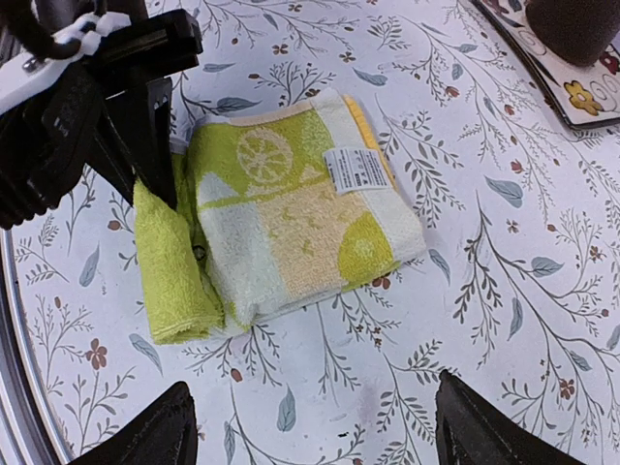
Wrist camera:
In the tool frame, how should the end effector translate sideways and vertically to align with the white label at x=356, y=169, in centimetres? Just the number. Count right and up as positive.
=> [2.5, 3.9]
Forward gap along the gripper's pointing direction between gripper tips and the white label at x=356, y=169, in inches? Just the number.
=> 4.8
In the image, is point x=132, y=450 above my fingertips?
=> no
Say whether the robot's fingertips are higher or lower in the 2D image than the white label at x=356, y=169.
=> lower
